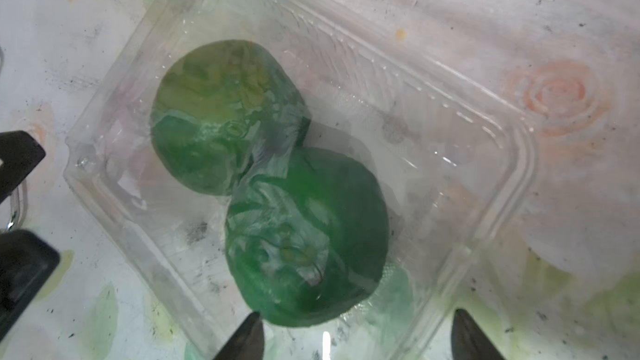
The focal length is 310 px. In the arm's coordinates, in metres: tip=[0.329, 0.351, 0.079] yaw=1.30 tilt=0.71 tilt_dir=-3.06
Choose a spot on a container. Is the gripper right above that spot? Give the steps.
Container: at (441, 139)
Where the gripper would land: (395, 279)
Error right in the image ≈ 0.026 m
Error up in the image ≈ 0.066 m
Image right, in the arm's axes = (cos(yaw), sin(yaw)) = (cos(1.30), sin(1.30)) = (0.267, 0.964)
Image up, in the arm's axes = (-sin(yaw), cos(yaw)) = (-0.964, 0.267)
Move = error right · image right + error up · image up = 0.026 · (0.267, 0.964) + 0.066 · (-0.964, 0.267) = (-0.057, 0.043) m
Target = tip + move = (0.329, 0.351) + (-0.057, 0.043) = (0.272, 0.394) m
Length of the move = √((-0.057)² + 0.043²) = 0.071 m
Lined up (within 0.02 m)? 0.071 ≥ 0.02, so no
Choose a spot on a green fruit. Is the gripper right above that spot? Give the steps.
Green fruit: at (309, 230)
Where the gripper would land: (395, 279)
Error right in the image ≈ -0.023 m
Error up in the image ≈ 0.025 m
Image right, in the arm's axes = (cos(yaw), sin(yaw)) = (cos(1.30), sin(1.30)) = (0.267, 0.964)
Image up, in the arm's axes = (-sin(yaw), cos(yaw)) = (-0.964, 0.267)
Move = error right · image right + error up · image up = -0.023 · (0.267, 0.964) + 0.025 · (-0.964, 0.267) = (-0.030, -0.015) m
Target = tip + move = (0.329, 0.351) + (-0.030, -0.015) = (0.299, 0.336) m
Length of the move = √((-0.030)² + (-0.015)²) = 0.034 m
Lined up (within 0.02 m)? 0.034 ≥ 0.02, so no
